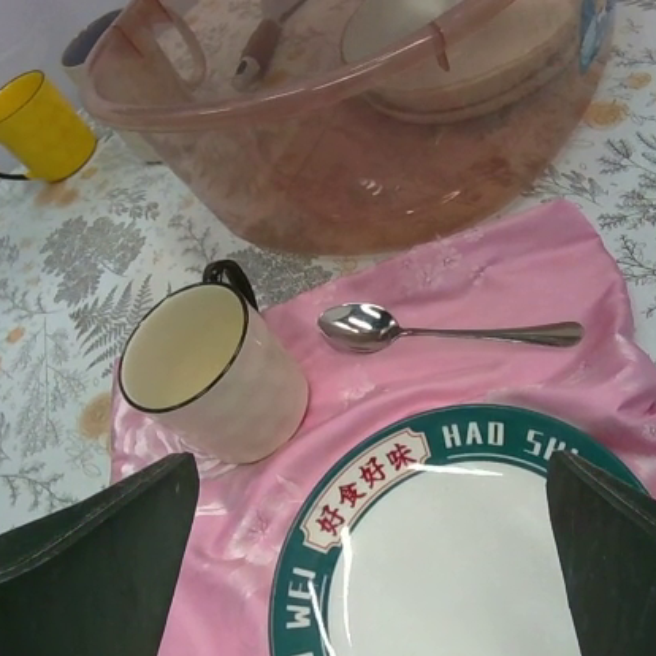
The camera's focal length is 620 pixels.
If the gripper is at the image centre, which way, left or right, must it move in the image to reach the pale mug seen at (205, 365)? left
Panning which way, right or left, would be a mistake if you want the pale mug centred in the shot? right
